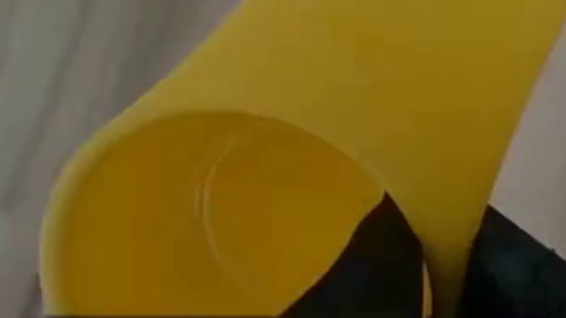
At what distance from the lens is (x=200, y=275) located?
0.125 metres

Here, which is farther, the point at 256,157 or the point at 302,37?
the point at 256,157

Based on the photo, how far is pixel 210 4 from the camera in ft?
0.899

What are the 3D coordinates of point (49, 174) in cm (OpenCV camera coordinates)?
(-11.6, 0.7, 31.1)

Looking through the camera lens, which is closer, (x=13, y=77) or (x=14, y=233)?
(x=13, y=77)

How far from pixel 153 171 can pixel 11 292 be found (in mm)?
267

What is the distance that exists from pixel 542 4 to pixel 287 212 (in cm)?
7.2

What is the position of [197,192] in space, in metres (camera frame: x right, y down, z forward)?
(-0.017, 0.007, 0.123)

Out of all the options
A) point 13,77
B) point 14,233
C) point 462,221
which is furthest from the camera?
point 14,233

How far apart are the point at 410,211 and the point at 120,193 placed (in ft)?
0.171

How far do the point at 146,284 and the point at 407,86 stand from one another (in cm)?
6.7

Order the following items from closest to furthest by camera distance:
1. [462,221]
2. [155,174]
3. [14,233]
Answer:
[462,221], [155,174], [14,233]

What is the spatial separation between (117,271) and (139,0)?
19.8 centimetres

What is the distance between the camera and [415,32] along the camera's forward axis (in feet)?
0.233

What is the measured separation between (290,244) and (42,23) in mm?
215

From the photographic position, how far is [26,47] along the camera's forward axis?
0.292 m

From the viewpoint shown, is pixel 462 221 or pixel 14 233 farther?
pixel 14 233

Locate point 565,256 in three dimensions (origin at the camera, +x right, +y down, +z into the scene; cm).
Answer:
(15.6, 5.5, 29.4)

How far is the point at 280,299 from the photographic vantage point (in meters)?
0.129

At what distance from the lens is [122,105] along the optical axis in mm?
295

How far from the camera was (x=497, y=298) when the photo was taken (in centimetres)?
6.6

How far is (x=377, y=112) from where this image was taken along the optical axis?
7.5 centimetres

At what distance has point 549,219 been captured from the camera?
28.8 cm
